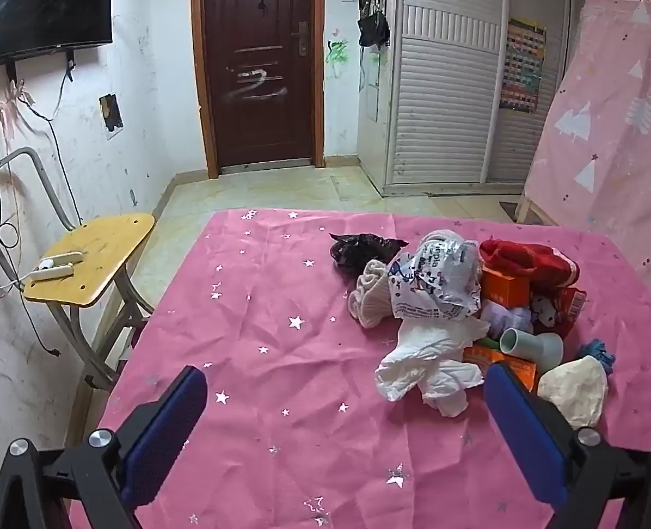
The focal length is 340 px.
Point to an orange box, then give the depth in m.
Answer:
(503, 284), 0.231 m

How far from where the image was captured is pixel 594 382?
0.165 meters

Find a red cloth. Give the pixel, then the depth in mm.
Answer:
(526, 259), 215 mm

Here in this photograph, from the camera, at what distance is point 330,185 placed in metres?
2.262

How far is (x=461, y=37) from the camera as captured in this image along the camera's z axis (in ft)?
4.978

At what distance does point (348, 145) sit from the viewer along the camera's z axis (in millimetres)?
2504

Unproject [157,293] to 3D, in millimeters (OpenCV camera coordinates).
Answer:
(-796, 130, 1439)

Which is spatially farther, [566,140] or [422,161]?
[422,161]

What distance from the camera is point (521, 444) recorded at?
7.3 centimetres

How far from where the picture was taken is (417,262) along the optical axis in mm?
227

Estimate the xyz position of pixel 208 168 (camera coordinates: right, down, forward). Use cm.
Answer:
(-90.5, -73.5, 239.2)

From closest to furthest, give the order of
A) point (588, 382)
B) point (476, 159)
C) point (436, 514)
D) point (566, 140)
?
point (436, 514) → point (588, 382) → point (566, 140) → point (476, 159)

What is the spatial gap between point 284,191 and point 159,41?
1474 mm

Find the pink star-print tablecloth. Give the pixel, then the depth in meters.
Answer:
[287,339], 0.258 meters

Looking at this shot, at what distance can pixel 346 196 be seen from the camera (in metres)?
2.131

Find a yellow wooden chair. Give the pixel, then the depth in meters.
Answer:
(90,256), 0.710 meters

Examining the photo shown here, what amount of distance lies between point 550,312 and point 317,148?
2428 millimetres

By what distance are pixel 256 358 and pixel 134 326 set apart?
0.994 meters

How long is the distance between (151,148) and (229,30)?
3.257 feet

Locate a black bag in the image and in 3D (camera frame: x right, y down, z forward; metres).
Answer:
[362, 249], at (0.031, -0.012, 0.276)

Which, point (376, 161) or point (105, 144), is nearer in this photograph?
point (105, 144)

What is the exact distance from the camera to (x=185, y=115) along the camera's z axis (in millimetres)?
2134

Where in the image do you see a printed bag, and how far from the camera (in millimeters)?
(436, 278), 217 millimeters
